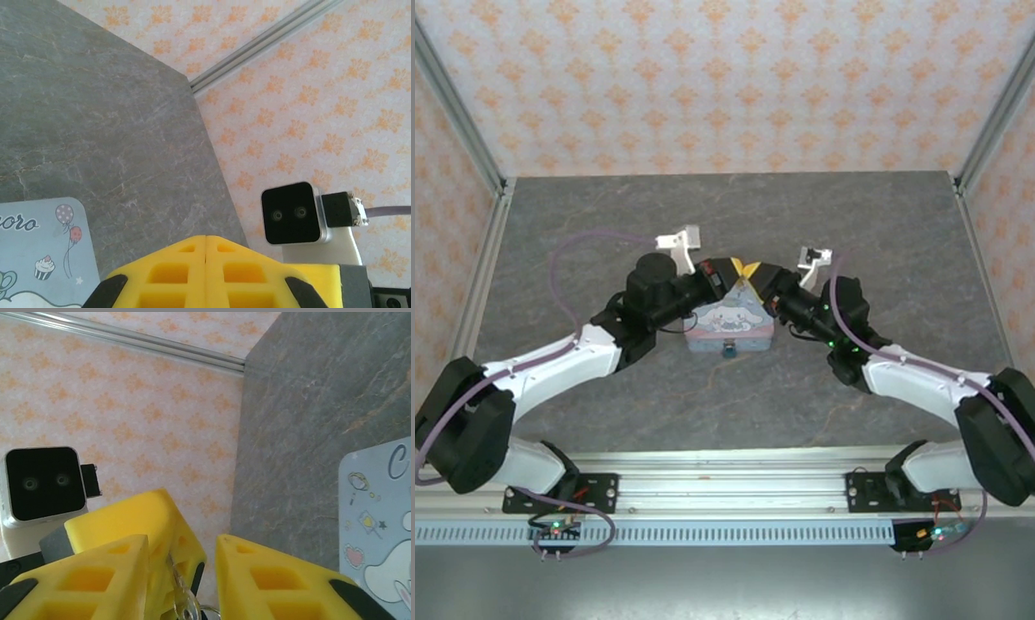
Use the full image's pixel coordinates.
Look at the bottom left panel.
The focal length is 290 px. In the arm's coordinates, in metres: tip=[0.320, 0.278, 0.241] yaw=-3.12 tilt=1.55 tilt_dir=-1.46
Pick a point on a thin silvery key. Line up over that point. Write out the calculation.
Thin silvery key: at (180, 592)
Where the gripper would land: (182, 548)
Offset right in the image ≈ -0.031 m
Offset up in the image ≈ 0.004 m
Image right, in the arm's axes = (cos(yaw), sin(yaw)) = (cos(-3.12), sin(-3.12)) = (-1.000, -0.022)
Image up, in the arm's axes = (-sin(yaw), cos(yaw)) = (0.022, -1.000)
Move = offset right × image right + offset up × image up = -0.031 × (-1.000, -0.022) + 0.004 × (0.022, -1.000) = (0.031, -0.003) m
Goal = tip + move = (0.320, 0.278) + (0.031, -0.003) = (0.351, 0.275) m
Distance to move = √(0.031² + (-0.003)²) = 0.031 m
Lined up to begin with (within 0.02 m)? 0.031 ≥ 0.02, so no
